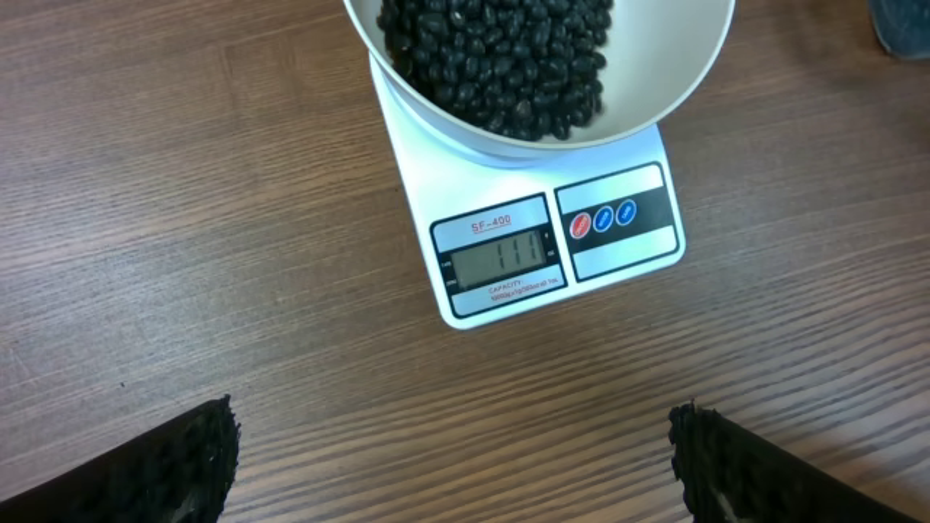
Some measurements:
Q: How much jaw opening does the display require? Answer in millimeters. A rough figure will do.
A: ~20 millimeters
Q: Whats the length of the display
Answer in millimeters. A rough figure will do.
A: ~50 millimeters
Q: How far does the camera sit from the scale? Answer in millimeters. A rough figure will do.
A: ~265 millimeters
